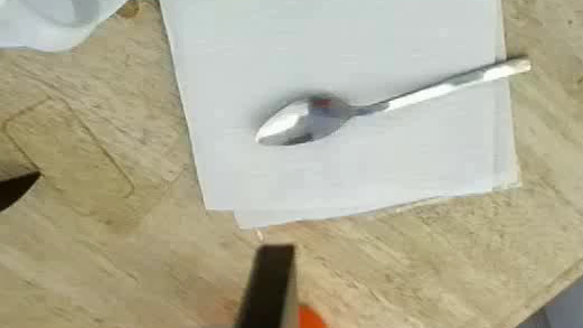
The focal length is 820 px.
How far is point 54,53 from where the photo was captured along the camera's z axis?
43.8cm

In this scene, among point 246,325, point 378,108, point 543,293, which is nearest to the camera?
point 246,325

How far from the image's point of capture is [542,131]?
449mm

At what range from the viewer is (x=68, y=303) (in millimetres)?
530

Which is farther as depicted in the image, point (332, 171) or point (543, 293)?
point (543, 293)

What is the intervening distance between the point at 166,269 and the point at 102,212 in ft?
0.177

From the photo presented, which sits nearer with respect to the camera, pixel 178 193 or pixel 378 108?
pixel 378 108

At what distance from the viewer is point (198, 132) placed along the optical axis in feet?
1.495

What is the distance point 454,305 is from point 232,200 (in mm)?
161

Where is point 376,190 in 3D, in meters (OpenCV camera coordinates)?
(0.049, 0.016, 0.472)

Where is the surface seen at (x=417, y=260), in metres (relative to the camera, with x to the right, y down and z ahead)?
(0.079, 0.060, 0.503)

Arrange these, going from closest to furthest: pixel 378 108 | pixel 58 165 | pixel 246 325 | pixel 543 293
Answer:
pixel 246 325 < pixel 378 108 < pixel 58 165 < pixel 543 293

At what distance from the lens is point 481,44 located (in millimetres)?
418

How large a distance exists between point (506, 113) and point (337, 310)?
173mm

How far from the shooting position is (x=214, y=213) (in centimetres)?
48.8

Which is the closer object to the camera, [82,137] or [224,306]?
[82,137]

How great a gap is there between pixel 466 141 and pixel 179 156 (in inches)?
6.32

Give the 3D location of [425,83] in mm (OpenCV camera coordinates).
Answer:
(72, -43, 433)

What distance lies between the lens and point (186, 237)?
49.9cm

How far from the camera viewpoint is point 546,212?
479 mm

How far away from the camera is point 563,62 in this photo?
0.425m

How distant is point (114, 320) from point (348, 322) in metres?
0.150

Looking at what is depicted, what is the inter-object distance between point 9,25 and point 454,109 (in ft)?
0.754
